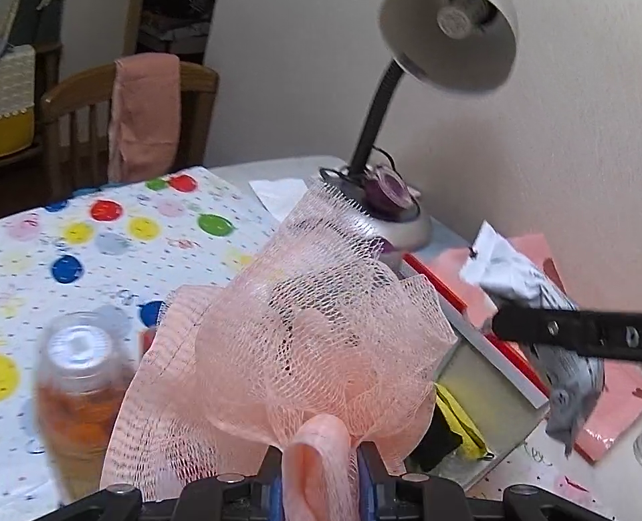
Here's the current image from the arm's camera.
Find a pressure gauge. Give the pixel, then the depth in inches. pressure gauge not found
Give the pixel coordinates of a packet. <533, 283>
Compute the norm of the vector from the surface at <495, 437> to the orange bottle at <77, 383>. approximately 15 in
